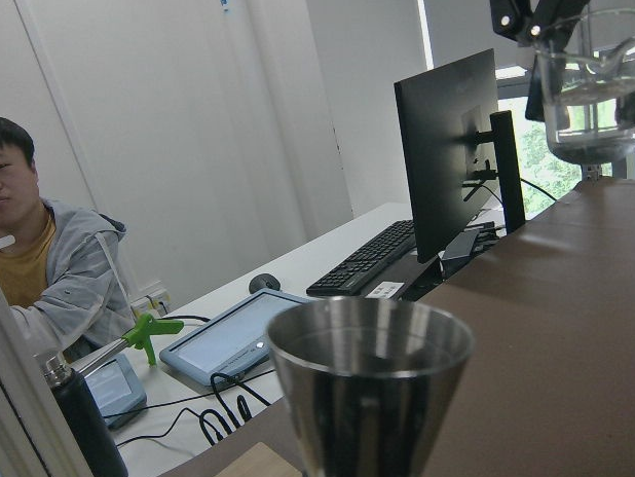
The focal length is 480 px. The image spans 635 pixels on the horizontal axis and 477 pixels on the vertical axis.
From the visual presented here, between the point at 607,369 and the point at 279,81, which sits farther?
the point at 279,81

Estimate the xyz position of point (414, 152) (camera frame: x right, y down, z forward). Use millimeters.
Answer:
(160, -142, 789)

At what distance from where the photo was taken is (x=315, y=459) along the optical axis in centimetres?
12.3

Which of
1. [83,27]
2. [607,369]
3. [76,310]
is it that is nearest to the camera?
[607,369]

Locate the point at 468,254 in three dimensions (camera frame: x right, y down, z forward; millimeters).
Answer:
(321, 34, 1018)

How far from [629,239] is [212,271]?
2204 mm

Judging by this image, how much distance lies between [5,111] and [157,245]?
88.7cm

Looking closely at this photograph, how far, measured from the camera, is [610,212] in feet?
3.06

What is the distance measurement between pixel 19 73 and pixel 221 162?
3.338 feet

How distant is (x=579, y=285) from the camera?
71.8cm

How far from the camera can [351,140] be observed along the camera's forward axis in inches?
91.93

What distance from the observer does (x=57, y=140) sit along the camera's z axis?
215.3 centimetres

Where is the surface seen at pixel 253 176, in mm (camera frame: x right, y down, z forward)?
(-368, -356, 2740)

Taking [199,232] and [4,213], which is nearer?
[4,213]

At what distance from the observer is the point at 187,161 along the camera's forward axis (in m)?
2.55

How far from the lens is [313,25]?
2127mm

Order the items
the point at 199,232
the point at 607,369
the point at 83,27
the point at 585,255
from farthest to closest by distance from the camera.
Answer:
the point at 199,232 → the point at 83,27 → the point at 585,255 → the point at 607,369

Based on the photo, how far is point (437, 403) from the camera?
4.60 inches

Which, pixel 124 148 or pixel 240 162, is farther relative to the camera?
pixel 240 162

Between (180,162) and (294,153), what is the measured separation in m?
0.61

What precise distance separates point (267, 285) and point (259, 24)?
160.6 centimetres

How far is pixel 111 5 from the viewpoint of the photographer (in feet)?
7.35

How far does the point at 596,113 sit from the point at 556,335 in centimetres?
47.7
